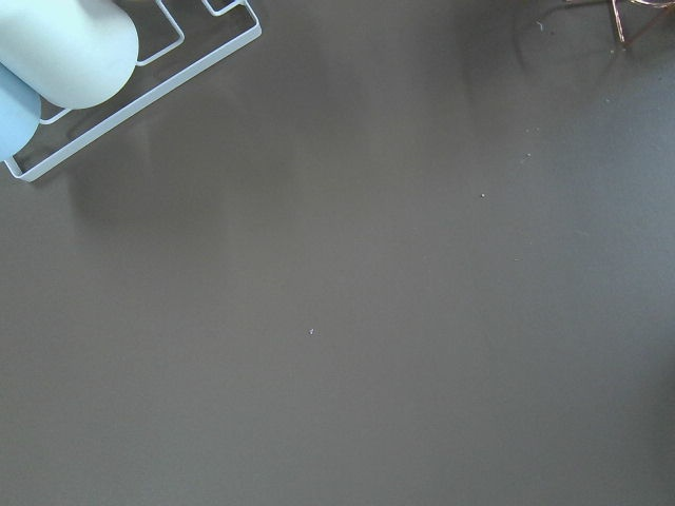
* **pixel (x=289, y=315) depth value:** 0.375 m
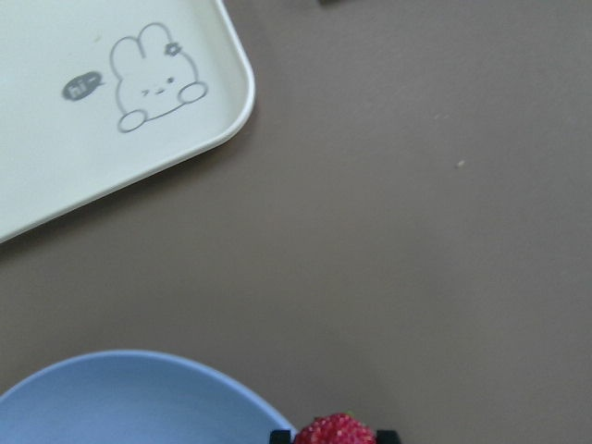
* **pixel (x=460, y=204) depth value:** 0.220 m
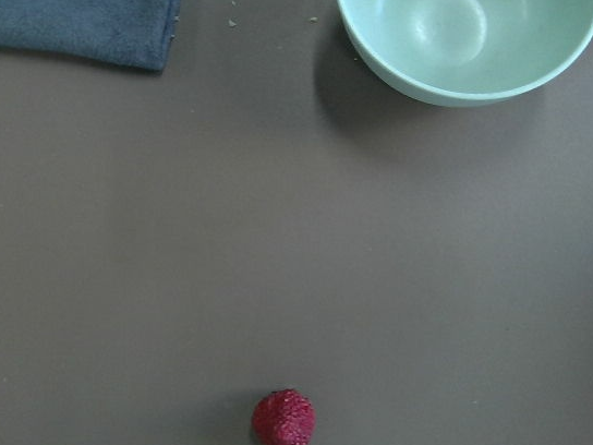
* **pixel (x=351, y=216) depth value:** 0.288 m
